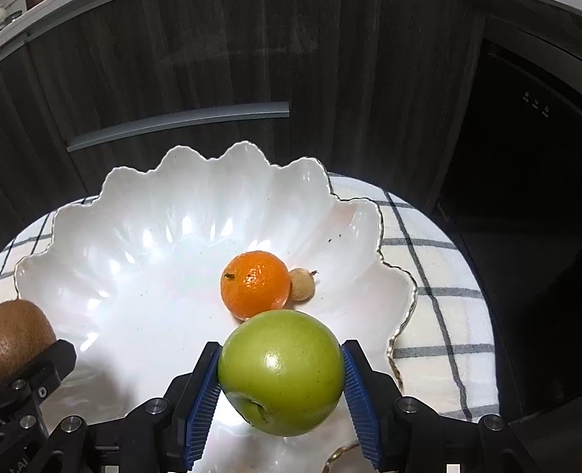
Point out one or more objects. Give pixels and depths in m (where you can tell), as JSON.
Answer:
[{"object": "small tan round fruit", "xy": [302, 282], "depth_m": 0.206}, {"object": "appliance", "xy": [559, 236]}, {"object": "green apple", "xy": [282, 370], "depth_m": 0.087}, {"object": "kiwi", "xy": [15, 342]}, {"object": "orange mandarin", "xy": [256, 282], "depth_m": 0.183}]

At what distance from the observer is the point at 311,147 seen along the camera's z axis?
69.5 centimetres

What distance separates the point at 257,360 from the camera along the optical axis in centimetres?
8.9

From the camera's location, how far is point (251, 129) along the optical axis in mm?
653

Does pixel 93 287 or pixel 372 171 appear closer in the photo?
pixel 93 287

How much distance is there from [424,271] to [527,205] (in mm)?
361

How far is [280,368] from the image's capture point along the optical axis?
8.7 cm

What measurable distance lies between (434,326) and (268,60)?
0.563 meters

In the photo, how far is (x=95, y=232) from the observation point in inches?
9.01

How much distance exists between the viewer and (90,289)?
8.48 inches

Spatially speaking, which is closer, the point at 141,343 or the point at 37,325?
the point at 37,325

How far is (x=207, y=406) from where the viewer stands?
8.2cm

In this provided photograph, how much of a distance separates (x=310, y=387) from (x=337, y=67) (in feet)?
2.030

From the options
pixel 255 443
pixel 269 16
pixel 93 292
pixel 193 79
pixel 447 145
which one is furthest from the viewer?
pixel 447 145

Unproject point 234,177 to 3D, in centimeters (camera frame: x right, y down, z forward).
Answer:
(-4.9, -5.2, 25.7)

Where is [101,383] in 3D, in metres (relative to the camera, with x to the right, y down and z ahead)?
(-0.140, 0.105, 0.169)

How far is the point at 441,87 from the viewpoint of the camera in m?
0.564

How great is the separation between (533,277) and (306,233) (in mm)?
452
